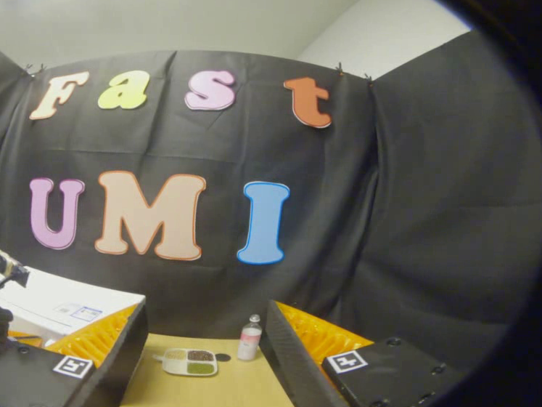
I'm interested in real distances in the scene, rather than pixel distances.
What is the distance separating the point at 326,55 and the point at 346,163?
1201mm

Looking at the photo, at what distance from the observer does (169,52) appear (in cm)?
79.6

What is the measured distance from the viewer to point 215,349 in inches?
25.24

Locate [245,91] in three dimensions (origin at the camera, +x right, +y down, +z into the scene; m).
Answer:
(-0.075, -0.513, 0.854)

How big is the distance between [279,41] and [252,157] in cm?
164.4

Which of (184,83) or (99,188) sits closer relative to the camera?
(99,188)

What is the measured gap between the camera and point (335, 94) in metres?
0.98

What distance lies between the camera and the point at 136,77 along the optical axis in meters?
0.74

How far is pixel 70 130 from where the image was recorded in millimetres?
624

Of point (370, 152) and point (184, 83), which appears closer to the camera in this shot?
point (184, 83)

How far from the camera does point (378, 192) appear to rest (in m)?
0.92

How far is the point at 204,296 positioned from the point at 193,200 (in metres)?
0.38

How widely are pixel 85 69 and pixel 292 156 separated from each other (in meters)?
1.07

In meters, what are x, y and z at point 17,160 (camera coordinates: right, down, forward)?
(-1.016, -0.225, 0.510)

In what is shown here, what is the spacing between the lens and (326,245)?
0.86 meters

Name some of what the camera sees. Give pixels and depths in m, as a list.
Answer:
- divided food tray [189,362]: 0.515 m
- small bottle [249,339]: 0.596 m

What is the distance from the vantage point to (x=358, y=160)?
0.92m

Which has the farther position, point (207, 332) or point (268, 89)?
point (268, 89)
